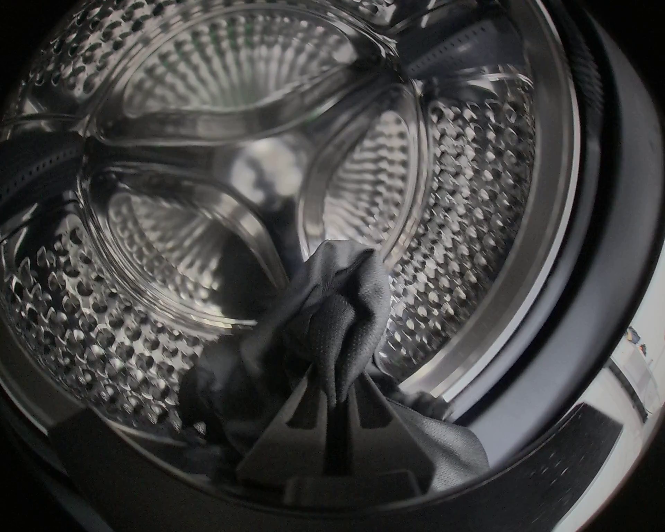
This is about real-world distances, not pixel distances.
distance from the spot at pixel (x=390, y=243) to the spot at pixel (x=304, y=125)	9.3 inches
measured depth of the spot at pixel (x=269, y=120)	5.8 inches
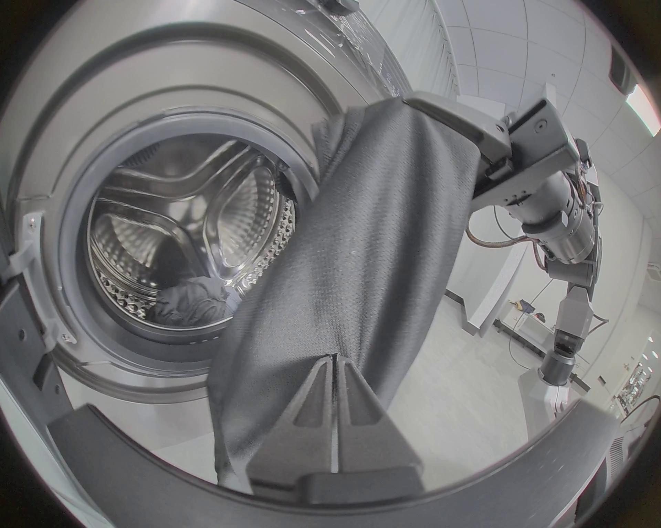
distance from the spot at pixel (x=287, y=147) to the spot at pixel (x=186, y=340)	12.4 inches
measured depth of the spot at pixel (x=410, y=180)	3.5 inches
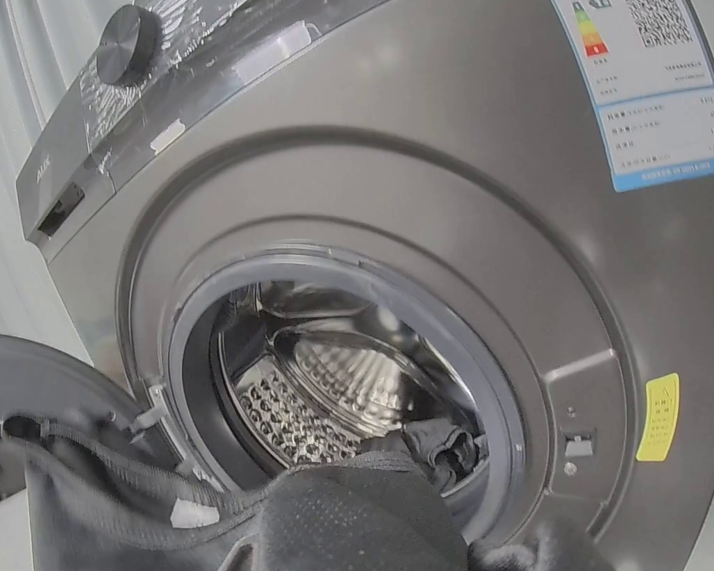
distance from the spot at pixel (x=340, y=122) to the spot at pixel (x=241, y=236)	4.2 inches
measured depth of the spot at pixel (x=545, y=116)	6.1 inches
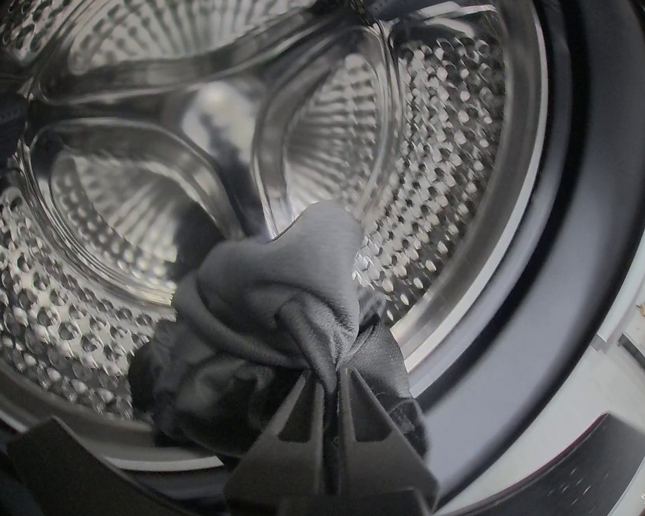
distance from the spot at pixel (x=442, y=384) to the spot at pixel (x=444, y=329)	1.4 inches
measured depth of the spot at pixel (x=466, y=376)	3.6 inches
